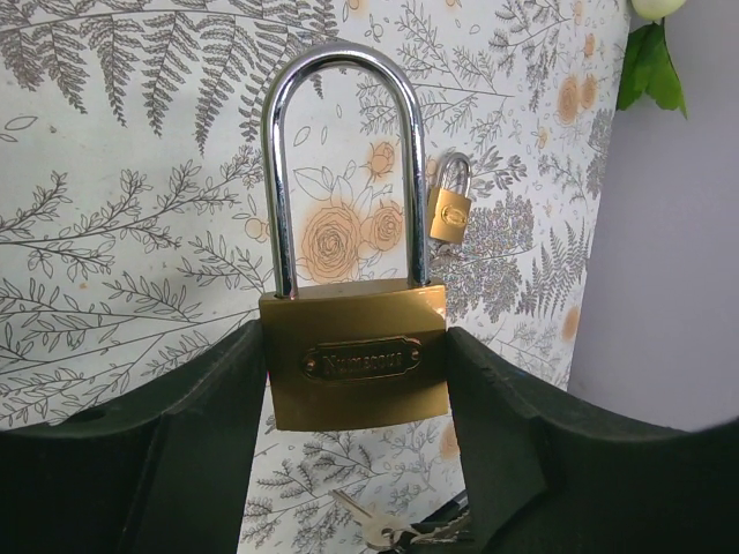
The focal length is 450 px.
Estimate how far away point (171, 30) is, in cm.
16.6
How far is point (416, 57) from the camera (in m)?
0.254
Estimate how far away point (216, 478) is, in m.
0.098
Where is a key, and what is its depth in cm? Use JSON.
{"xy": [383, 530], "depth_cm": 19.8}
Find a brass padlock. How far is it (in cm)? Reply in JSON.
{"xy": [355, 349], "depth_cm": 13.8}
